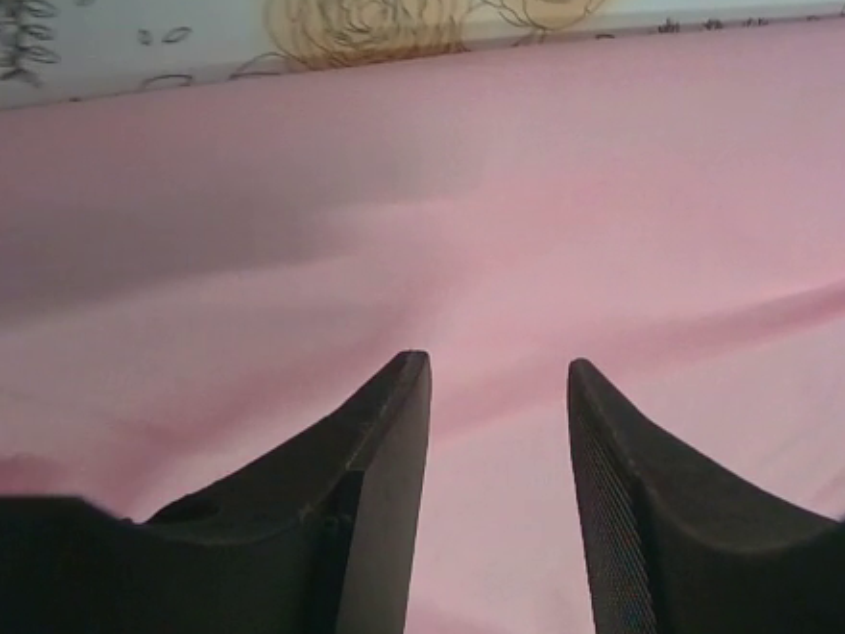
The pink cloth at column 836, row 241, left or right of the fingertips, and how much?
12.0cm to the right

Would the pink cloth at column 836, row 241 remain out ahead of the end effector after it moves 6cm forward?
yep

